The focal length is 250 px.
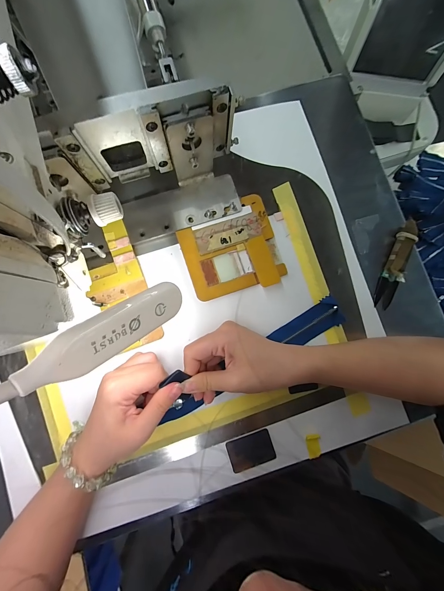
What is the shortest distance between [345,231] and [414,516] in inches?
26.22

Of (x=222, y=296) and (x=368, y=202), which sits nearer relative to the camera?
(x=222, y=296)

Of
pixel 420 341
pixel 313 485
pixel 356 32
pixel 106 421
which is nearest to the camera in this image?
pixel 106 421

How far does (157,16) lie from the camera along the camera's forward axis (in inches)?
8.98

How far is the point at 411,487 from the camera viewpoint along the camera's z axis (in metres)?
0.567

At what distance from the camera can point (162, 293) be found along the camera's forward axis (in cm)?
17.1

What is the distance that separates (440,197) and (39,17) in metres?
0.780

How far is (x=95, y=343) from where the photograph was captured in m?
0.137

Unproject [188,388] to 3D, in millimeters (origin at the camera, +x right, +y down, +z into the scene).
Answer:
(-32, 91, 238)

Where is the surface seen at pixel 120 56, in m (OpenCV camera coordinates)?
(-0.092, -0.217, 0.224)

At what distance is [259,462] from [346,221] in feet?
1.029

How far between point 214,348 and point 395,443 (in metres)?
0.637

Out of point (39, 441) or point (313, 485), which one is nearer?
point (39, 441)

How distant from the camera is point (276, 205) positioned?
1.036ft

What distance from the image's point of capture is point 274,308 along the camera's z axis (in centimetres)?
30.1

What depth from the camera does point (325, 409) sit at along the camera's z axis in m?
0.309

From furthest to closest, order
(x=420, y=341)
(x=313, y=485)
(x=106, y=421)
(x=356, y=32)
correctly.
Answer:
1. (x=356, y=32)
2. (x=313, y=485)
3. (x=420, y=341)
4. (x=106, y=421)

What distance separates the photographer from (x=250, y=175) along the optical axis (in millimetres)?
320

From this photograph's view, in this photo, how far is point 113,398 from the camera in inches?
8.38

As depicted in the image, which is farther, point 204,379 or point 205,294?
point 205,294

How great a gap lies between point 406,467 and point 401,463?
0.015 metres

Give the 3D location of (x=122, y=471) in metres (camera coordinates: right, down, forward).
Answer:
(-0.110, 0.195, 0.272)

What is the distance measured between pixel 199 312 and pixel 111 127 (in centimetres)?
19.9
